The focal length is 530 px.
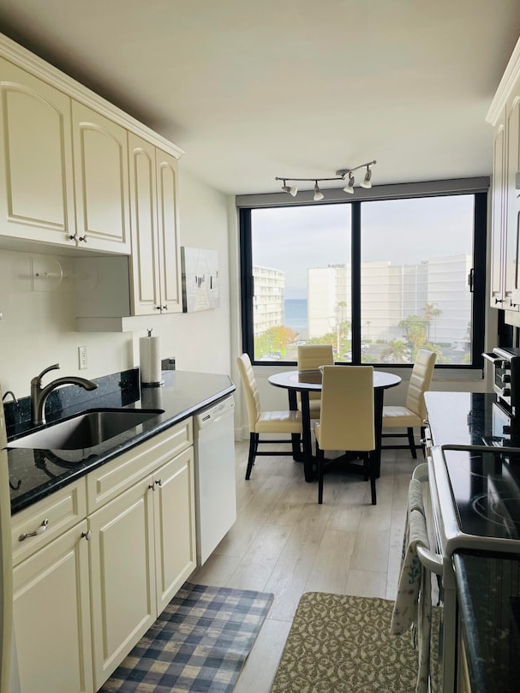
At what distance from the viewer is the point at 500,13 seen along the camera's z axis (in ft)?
6.34

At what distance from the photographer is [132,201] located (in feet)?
9.00

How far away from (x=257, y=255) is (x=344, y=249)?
2.97ft

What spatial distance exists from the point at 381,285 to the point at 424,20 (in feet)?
10.9

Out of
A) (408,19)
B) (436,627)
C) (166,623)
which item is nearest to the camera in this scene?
(436,627)

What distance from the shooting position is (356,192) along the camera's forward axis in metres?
4.99

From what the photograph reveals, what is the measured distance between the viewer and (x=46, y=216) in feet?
6.77

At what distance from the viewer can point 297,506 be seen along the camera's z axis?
377cm

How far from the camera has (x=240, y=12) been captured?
6.26 feet

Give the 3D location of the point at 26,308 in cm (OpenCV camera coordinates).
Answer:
(-108, -17, 244)

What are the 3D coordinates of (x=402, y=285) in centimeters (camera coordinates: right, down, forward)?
(138, -59, 512)

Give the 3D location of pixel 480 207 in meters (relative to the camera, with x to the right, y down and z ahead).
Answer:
(2.02, -1.27, 4.82)

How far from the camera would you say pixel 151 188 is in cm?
295

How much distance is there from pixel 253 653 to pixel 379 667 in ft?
1.69

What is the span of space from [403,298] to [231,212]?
192 centimetres

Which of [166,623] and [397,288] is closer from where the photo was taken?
[166,623]

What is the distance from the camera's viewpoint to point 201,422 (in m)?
2.74

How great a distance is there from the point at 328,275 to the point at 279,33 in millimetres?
3378

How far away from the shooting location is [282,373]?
528cm

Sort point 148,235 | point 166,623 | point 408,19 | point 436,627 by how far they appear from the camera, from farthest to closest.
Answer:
1. point 148,235
2. point 166,623
3. point 408,19
4. point 436,627

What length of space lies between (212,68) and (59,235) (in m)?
1.02

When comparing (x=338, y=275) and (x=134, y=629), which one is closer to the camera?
(x=134, y=629)

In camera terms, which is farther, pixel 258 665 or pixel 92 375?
pixel 92 375
